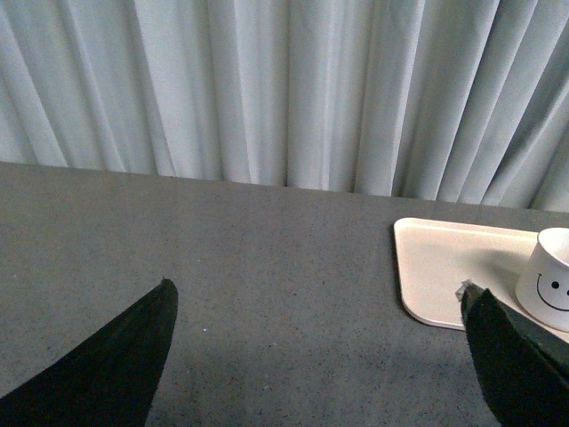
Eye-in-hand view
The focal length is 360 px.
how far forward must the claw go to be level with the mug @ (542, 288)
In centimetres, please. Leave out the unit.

22.8

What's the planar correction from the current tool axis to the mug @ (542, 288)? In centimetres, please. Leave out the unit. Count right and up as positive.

(+28.5, -19.9)

